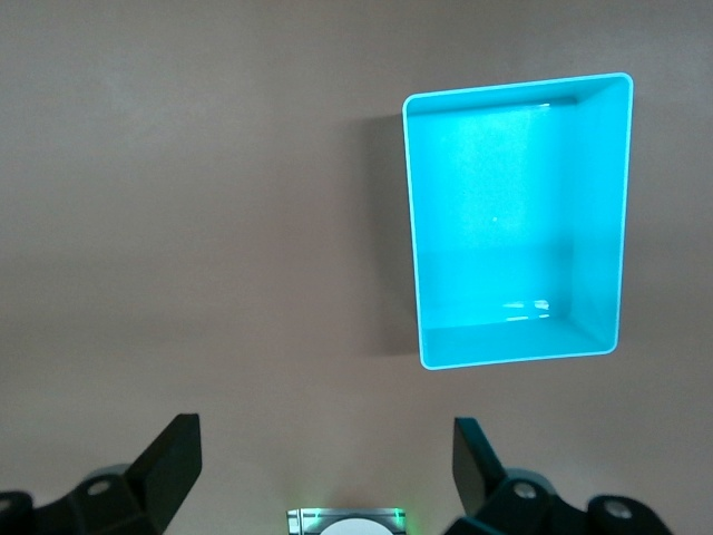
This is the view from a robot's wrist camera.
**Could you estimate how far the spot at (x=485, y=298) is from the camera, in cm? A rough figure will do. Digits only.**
61

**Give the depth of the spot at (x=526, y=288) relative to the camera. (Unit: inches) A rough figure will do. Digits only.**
24

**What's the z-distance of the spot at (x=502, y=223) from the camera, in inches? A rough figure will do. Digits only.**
23

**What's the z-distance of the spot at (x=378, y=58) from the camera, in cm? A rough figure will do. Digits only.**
53

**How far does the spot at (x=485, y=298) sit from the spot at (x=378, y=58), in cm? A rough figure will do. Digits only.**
35

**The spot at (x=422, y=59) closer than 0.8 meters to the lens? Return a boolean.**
true

